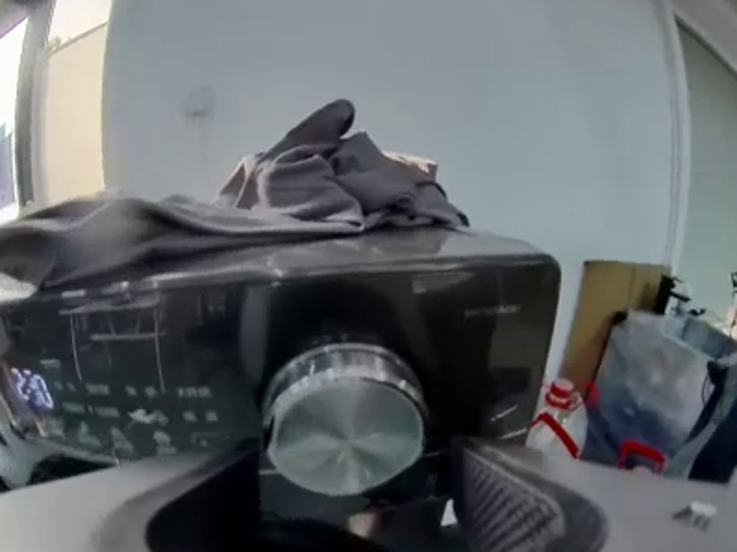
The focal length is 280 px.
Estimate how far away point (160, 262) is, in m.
0.121
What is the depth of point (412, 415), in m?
0.083
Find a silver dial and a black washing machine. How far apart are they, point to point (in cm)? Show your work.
Silver dial: at (343, 421), depth ≈ 8.1 cm
Black washing machine: at (143, 352), depth ≈ 8.4 cm
Offset across the image ≈ 7.5 cm
Depth offset = 8.4 - 8.1 = 0.3 cm
Distance = √(offset across the image² + depth offset²) = √(7.5² + 0.3²) = 7.5 cm
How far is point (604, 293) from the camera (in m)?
0.942
